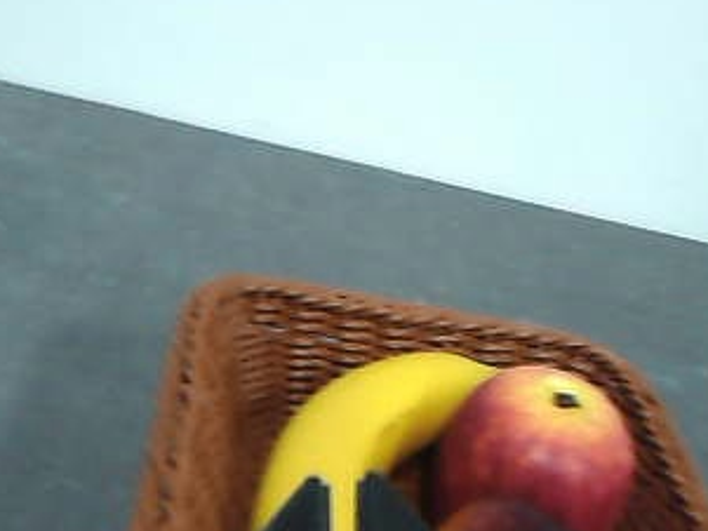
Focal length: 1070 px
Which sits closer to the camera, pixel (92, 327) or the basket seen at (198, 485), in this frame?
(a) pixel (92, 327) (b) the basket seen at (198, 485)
b
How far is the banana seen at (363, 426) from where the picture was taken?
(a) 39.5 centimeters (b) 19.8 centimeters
a
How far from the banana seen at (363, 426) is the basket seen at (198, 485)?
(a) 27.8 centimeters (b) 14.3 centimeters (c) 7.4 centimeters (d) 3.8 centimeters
c
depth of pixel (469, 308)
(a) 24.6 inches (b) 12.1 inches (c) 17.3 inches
a
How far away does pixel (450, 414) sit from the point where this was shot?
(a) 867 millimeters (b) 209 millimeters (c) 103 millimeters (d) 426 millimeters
d
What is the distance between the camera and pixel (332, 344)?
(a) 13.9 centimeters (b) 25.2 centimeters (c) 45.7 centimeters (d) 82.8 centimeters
c
